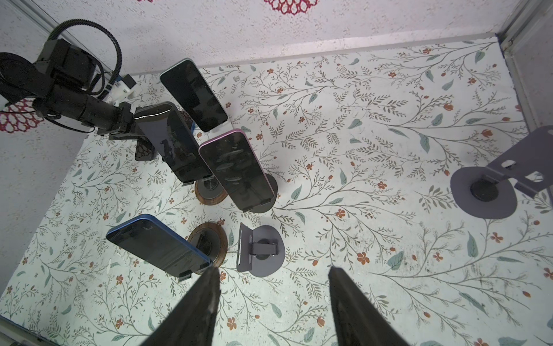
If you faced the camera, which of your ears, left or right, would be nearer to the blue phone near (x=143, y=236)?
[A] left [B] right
[B]
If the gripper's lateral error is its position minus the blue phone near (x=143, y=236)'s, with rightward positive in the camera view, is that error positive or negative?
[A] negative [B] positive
[B]
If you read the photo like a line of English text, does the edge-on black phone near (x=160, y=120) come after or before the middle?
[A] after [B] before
[B]
